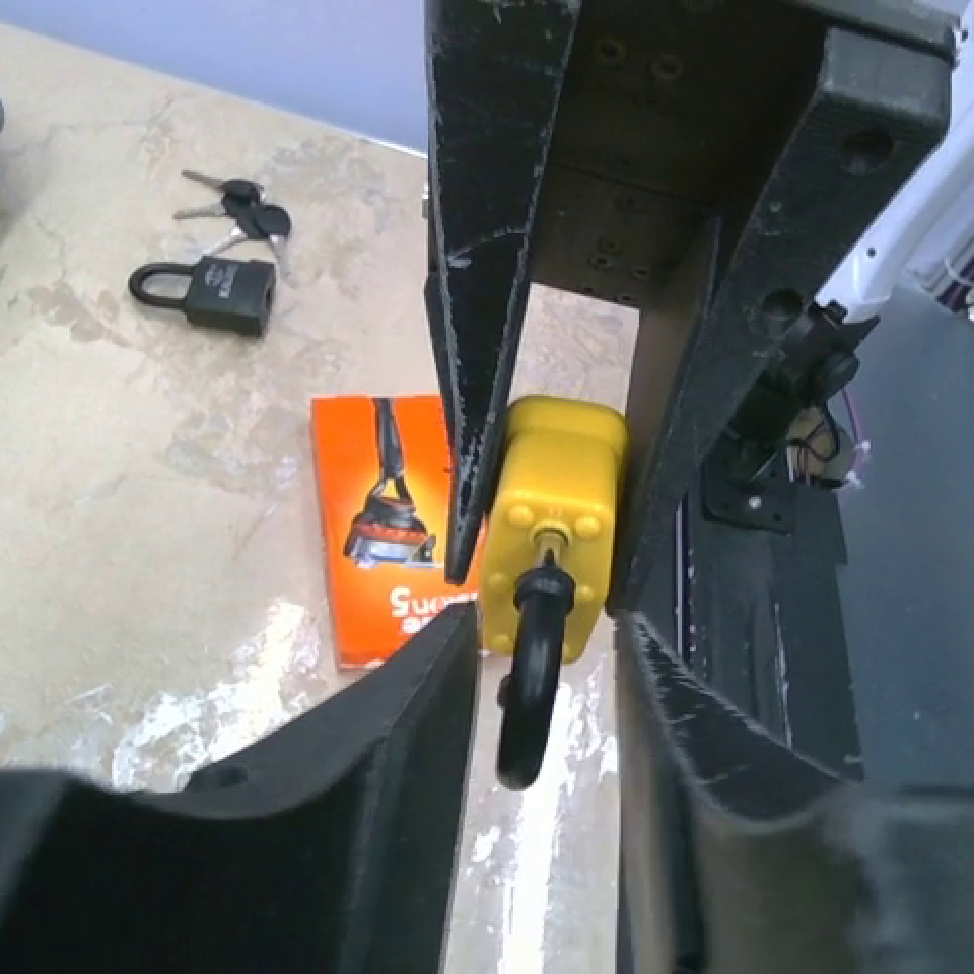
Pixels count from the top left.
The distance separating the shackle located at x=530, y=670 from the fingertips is 2 cm.
